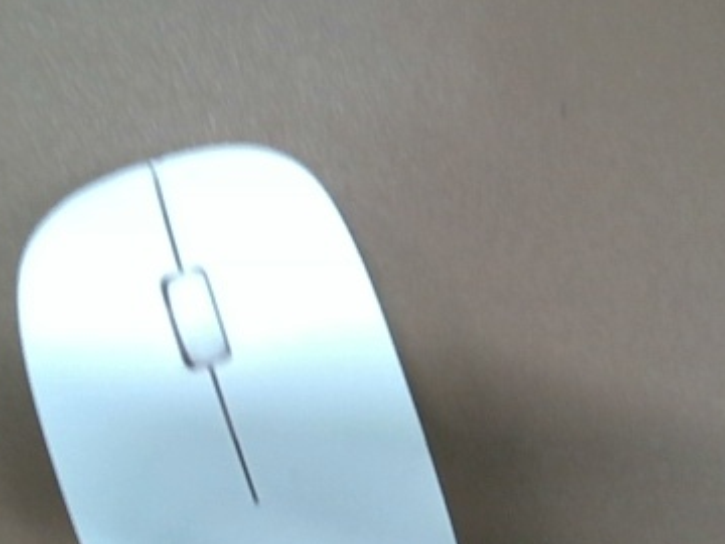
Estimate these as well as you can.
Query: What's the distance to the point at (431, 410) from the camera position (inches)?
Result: Around 5.8 inches.
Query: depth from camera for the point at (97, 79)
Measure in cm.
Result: Depth: 14.1 centimetres.
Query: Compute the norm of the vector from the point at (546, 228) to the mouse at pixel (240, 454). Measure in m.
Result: ~0.071 metres
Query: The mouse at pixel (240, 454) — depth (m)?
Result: The camera is 0.135 metres from the mouse at pixel (240, 454).
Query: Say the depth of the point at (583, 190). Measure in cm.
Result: The depth is 15.1 centimetres.
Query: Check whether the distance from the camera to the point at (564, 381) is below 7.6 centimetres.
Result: No.
